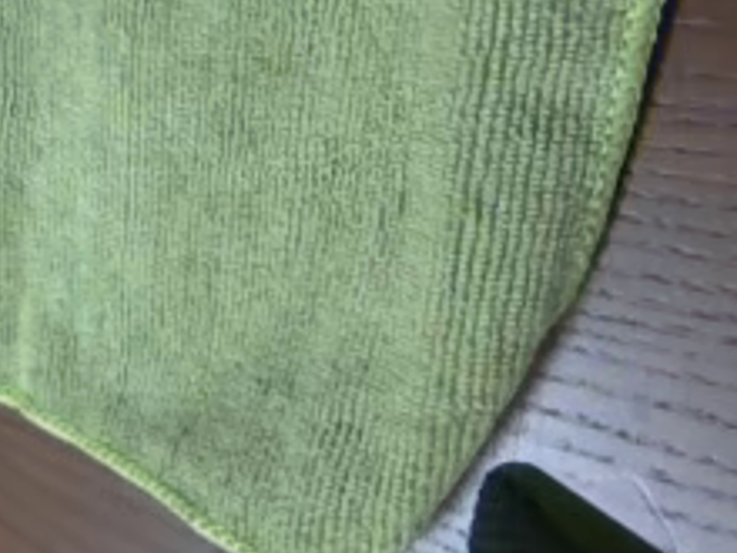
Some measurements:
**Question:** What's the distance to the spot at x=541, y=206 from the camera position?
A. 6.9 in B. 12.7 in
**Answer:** A

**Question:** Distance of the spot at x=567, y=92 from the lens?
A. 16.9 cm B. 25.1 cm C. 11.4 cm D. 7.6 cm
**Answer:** A

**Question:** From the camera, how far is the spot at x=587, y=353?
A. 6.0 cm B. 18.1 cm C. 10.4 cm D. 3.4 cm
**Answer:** B

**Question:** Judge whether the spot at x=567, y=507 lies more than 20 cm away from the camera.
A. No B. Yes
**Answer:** A

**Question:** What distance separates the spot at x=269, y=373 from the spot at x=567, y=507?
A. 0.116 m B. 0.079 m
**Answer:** A

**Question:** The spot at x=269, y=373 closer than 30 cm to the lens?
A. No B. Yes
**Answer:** B

